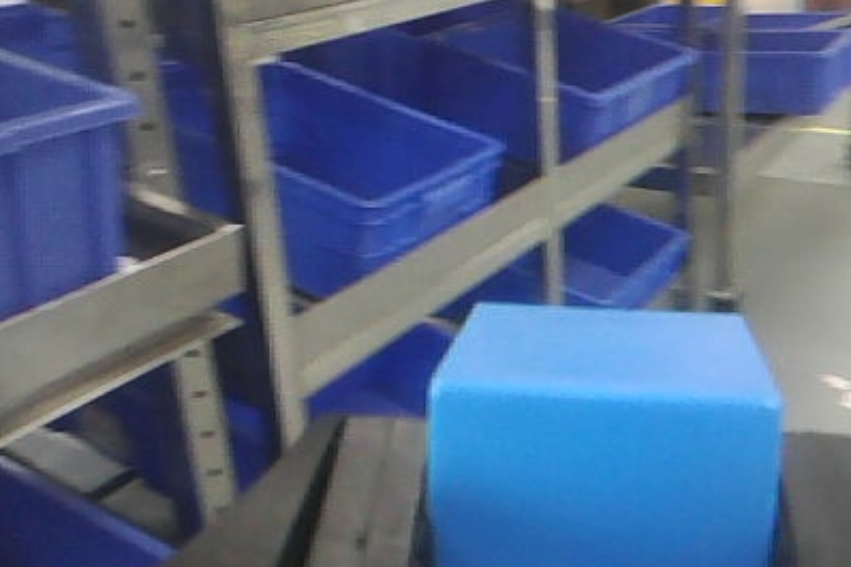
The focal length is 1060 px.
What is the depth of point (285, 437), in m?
1.226
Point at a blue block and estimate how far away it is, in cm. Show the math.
Position in the image: (606, 450)
Endpoints: (432, 502), (774, 518)
Apparent size = sqrt((774 - 432)^2 + (518 - 502)^2) = 342 px
Physical size: about 3.3 cm
Depth = focal length * physical size / apparent size = 1060 * 3.3 / 342 = 10.2 cm
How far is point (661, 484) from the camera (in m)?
0.101
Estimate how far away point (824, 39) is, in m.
2.998
